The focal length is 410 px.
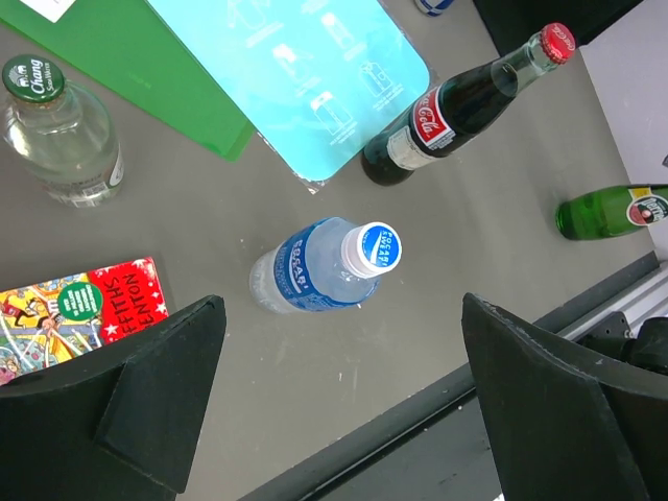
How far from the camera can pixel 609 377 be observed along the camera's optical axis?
7.2 cm

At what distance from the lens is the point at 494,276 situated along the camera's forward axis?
1.751 ft

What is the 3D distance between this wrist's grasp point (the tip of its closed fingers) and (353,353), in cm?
30.4

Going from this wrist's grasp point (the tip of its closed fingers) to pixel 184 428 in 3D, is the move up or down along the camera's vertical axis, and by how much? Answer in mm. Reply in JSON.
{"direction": "down", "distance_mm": 30}

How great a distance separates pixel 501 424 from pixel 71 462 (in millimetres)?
99

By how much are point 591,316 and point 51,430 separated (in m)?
0.674

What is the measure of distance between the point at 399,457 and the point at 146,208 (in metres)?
0.365

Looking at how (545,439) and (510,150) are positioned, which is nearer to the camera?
(545,439)

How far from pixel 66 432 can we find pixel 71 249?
33.9cm

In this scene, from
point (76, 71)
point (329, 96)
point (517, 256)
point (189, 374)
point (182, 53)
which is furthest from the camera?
point (517, 256)

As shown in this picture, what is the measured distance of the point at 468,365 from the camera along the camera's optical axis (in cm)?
50.3

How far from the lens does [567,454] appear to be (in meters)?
0.077

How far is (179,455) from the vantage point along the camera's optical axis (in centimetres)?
10.9

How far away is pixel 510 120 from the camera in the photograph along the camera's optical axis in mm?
591

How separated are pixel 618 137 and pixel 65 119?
2.675 feet

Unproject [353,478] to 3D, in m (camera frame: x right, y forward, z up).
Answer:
(0.014, 0.415, -0.233)

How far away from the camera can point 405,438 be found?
1.474 ft

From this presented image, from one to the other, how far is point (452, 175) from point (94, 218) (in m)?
0.409

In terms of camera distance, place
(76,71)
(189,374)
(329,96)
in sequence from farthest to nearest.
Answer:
1. (329,96)
2. (76,71)
3. (189,374)

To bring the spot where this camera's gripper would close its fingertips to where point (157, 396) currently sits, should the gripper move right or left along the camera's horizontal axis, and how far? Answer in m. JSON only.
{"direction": "left", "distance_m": 0.045}

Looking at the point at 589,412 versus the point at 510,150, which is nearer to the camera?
the point at 589,412

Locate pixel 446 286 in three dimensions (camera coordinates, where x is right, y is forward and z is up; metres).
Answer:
(0.131, 0.501, -0.043)

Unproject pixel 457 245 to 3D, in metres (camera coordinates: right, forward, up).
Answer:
(0.150, 0.517, 0.007)

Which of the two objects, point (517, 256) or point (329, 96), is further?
point (517, 256)

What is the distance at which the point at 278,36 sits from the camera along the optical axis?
45.5cm

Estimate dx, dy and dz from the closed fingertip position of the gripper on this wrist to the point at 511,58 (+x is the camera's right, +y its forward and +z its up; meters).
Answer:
(0.127, 0.149, 0.161)

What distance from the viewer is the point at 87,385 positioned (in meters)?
0.072
